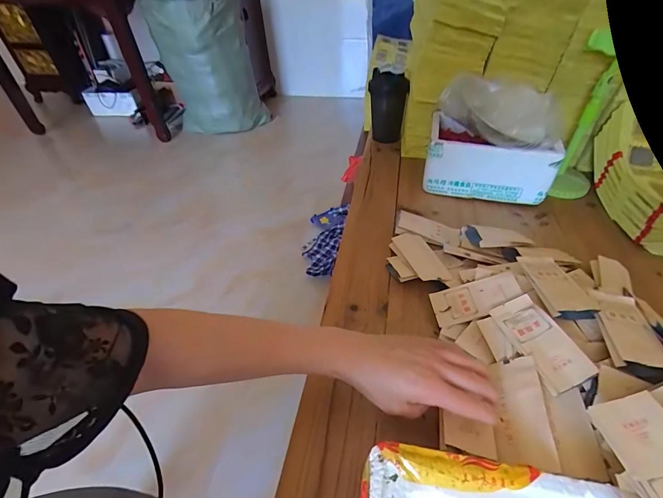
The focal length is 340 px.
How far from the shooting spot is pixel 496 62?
65.1 centimetres

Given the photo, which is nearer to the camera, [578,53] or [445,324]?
[445,324]

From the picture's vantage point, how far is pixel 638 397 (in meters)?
0.284

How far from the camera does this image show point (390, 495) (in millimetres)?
269

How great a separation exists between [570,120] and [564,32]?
0.161 m

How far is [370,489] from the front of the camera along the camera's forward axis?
10.49 inches

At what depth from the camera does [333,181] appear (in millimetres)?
2001

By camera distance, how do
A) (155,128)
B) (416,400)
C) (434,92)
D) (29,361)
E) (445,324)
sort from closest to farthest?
(29,361), (416,400), (445,324), (434,92), (155,128)

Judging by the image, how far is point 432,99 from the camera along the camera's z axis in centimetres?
70.1

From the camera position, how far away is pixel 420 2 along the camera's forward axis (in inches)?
30.25

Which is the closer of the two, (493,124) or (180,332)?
(180,332)

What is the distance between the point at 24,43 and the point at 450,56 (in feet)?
7.622

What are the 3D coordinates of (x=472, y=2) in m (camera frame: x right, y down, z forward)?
(0.254, -0.440, 0.604)

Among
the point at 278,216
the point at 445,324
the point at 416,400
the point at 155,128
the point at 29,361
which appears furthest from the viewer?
the point at 155,128

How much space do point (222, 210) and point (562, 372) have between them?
1566mm

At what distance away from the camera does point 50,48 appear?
2008 millimetres

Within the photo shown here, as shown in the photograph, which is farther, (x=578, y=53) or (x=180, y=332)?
(x=578, y=53)

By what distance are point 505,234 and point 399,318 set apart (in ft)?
0.788

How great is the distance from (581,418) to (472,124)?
46.9cm

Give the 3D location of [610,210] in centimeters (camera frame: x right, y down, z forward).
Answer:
(53.5, -7.3, 62.4)

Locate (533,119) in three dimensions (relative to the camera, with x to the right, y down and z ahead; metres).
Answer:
(0.338, -0.216, 0.553)

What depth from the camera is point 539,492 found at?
0.262 meters

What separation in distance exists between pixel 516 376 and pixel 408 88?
25.77 inches
